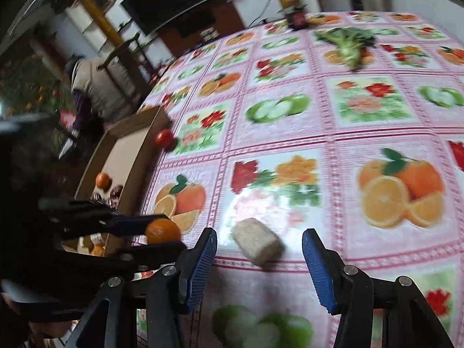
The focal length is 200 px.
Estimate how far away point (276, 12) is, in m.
1.62
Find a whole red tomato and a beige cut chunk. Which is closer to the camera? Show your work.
Whole red tomato: at (165, 138), depth ~ 27.7 cm
Beige cut chunk: at (261, 246), depth ~ 14.0 cm
Comparison: 14.0 < 27.7
Answer: beige cut chunk
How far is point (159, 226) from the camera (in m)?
0.14
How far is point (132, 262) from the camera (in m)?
0.10
